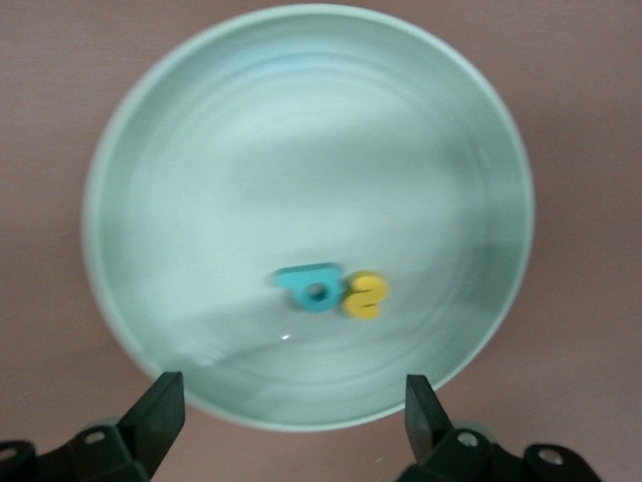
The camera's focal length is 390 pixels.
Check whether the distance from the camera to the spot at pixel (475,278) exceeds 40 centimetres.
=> Nope
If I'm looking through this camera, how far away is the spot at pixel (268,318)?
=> Approximately 20.7 centimetres
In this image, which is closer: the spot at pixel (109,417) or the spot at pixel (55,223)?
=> The spot at pixel (55,223)
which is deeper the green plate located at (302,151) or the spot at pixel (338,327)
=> The spot at pixel (338,327)
